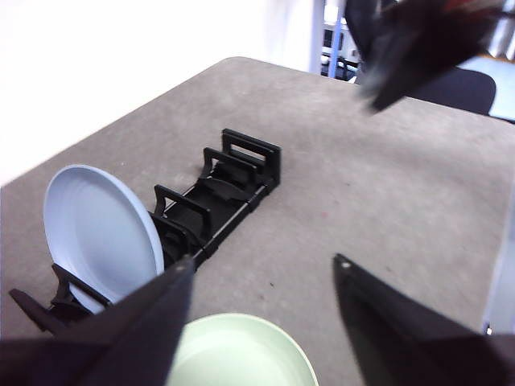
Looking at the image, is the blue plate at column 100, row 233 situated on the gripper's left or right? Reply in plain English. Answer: The blue plate at column 100, row 233 lies to the gripper's left.
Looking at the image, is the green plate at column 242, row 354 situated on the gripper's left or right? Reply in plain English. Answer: The green plate at column 242, row 354 lies to the gripper's left.
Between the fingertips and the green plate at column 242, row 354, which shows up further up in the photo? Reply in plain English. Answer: In the photo, the fingertips appear further up.
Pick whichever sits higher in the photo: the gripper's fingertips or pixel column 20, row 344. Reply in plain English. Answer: In the photo, the gripper's fingertips appear higher than pixel column 20, row 344.
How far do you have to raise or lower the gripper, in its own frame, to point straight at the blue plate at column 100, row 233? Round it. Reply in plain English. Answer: The up/down move of the end effector in its own frame that lines it up with the blue plate at column 100, row 233 is 13 centimetres down.
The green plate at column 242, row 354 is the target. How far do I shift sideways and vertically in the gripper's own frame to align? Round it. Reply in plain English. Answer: To center the green plate at column 242, row 354 on the tool axis, the gripper moves 3 centimetres left and 25 centimetres down.
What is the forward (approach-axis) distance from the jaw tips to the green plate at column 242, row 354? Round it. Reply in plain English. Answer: Moving straight along its axis, the tool tip reaches the level of the green plate at column 242, row 354 after 23 centimetres.
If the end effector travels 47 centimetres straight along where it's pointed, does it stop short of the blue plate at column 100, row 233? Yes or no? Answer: No
